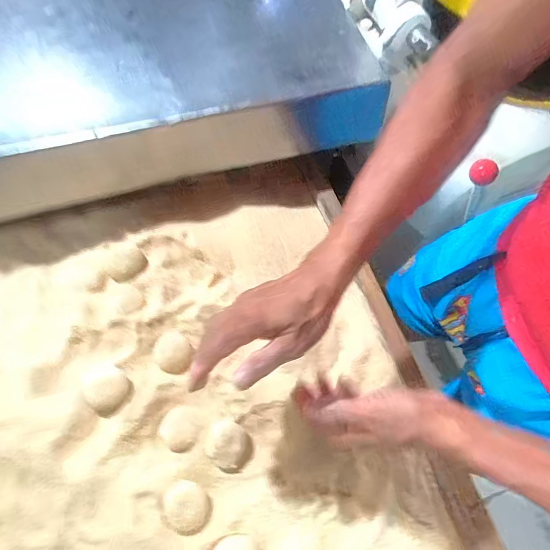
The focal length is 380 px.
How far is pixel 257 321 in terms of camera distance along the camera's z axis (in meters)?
0.320

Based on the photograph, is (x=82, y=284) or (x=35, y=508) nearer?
(x=35, y=508)

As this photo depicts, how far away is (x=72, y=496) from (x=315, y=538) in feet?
0.928

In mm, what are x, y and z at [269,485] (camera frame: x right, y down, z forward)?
(-7, 244, 446)

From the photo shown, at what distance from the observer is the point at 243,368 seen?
326 mm

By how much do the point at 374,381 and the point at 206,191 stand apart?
37.4cm

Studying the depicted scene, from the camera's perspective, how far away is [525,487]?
28.7cm

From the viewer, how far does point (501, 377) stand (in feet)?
1.456

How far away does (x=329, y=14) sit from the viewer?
0.598 m

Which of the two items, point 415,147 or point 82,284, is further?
point 82,284

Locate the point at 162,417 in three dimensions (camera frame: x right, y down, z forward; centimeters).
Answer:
(-14.1, 17.9, 48.2)

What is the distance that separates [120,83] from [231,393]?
43.3 cm

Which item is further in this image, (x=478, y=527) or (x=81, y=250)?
(x=81, y=250)

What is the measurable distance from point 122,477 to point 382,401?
1.040 ft

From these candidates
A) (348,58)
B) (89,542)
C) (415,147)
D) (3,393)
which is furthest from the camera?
(348,58)

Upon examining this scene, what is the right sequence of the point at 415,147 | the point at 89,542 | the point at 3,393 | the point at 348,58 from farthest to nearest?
the point at 348,58
the point at 3,393
the point at 89,542
the point at 415,147

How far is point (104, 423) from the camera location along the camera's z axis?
468mm

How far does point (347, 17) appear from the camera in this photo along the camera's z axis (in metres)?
0.596

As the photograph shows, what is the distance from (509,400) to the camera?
17.11 inches

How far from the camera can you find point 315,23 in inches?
23.05

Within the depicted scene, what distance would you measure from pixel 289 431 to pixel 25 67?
0.611 metres

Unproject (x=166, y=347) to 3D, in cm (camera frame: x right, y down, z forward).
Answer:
(-14.5, 9.8, 51.5)

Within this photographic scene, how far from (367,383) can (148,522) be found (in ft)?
1.005
